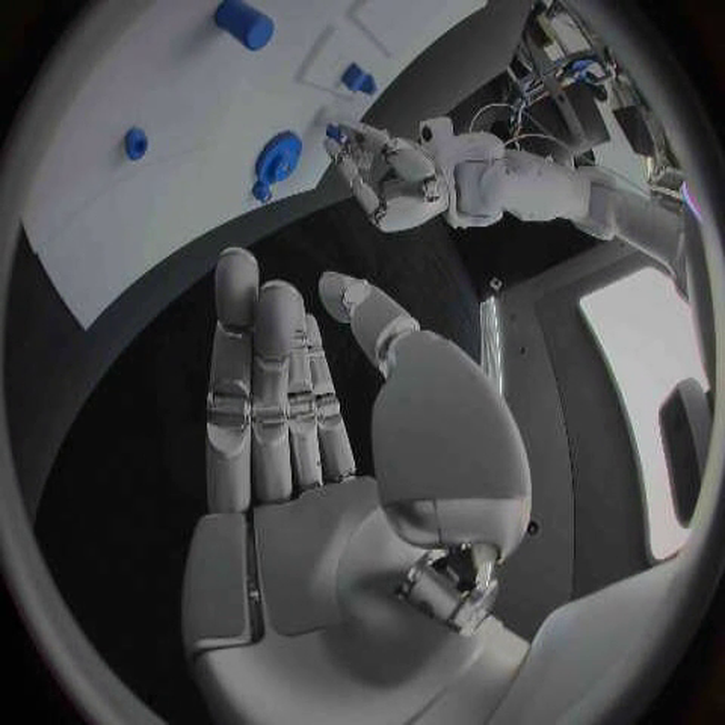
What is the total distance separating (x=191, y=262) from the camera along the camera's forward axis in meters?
0.221

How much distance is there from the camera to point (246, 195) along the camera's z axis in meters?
0.204

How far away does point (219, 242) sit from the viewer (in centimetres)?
25.7

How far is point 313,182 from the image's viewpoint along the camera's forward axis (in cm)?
31.4

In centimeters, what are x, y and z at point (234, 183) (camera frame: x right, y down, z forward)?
(-13.7, -16.1, 16.9)

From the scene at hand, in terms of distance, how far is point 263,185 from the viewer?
0.199 m

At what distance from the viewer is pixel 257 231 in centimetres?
33.3

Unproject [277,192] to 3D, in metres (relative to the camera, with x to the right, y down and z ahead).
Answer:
(-0.123, -0.211, 0.258)

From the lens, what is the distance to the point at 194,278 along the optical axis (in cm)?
24.9

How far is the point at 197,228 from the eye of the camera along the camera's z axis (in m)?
0.170

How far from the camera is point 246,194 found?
0.658ft

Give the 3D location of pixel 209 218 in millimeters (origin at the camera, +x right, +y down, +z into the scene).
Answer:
(-172, -135, 176)
